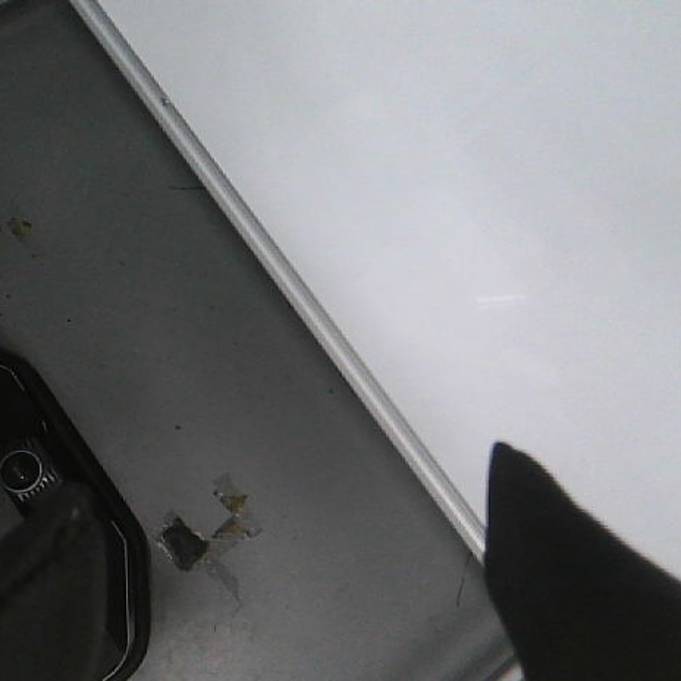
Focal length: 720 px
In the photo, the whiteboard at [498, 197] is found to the right of the gripper.
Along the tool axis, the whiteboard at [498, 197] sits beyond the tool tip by 23.4 cm.
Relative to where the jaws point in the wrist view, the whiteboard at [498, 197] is 1.4 cm up.
